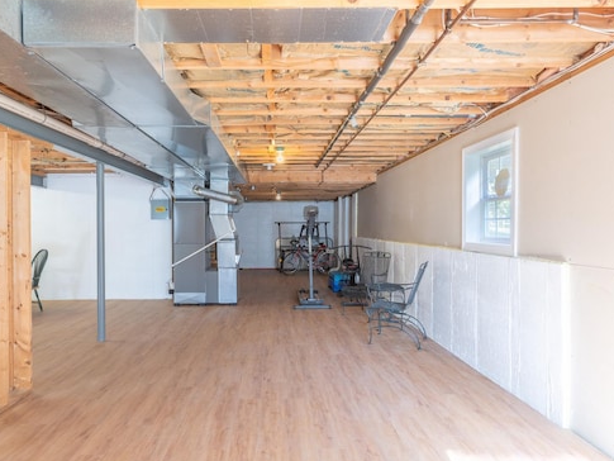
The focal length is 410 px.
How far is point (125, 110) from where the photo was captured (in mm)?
2552

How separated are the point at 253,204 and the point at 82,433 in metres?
10.5

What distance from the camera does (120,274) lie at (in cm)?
729

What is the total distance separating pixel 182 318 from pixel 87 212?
3024mm

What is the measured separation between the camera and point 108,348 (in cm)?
426

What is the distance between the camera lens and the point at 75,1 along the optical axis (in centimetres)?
166

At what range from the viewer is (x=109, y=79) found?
204 cm

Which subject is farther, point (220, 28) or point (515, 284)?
point (515, 284)

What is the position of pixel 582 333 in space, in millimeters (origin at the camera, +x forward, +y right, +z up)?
(2630, 1660, -624)

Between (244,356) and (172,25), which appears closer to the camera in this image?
(172,25)

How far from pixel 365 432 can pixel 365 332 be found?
2.51 m

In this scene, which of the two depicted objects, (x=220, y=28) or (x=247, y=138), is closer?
(x=220, y=28)

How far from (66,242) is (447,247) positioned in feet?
20.8

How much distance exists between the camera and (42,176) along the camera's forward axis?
689 centimetres

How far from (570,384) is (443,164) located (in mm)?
2767

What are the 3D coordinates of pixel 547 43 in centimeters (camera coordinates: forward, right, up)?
(249, 138, 108)

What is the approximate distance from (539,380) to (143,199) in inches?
256

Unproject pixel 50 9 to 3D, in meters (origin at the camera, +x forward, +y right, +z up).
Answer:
(1.66, -1.09, 0.93)

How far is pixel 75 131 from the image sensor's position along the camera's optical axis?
11.5 ft

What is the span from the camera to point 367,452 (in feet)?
7.78

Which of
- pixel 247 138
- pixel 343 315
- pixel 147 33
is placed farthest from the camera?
pixel 343 315

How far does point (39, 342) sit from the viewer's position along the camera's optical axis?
444cm

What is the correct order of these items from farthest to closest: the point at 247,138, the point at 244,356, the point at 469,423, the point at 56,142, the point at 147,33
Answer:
the point at 247,138
the point at 244,356
the point at 56,142
the point at 469,423
the point at 147,33
